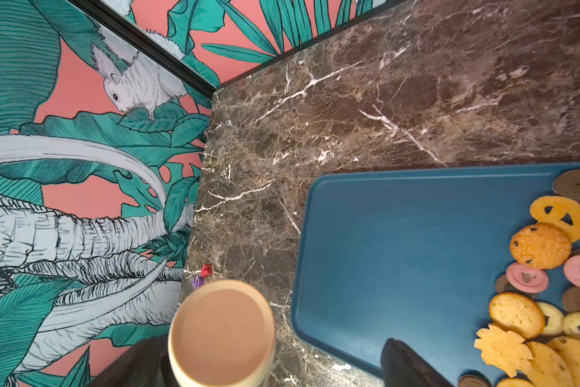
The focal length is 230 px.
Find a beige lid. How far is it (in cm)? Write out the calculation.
Pixel: (222, 326)
Opposite edges: (168, 342), (275, 342)
Span in pixels = 275 - 168 = 107 px
Physical span ≈ 7.6 cm
Distance from the camera = focal length * physical span / span in pixels = 230 * 7.6 / 107 = 16.3 cm
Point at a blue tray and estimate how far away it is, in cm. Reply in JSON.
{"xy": [403, 258], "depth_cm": 32.6}
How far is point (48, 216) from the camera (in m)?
0.482
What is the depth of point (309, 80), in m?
0.492
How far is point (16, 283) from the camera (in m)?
0.448
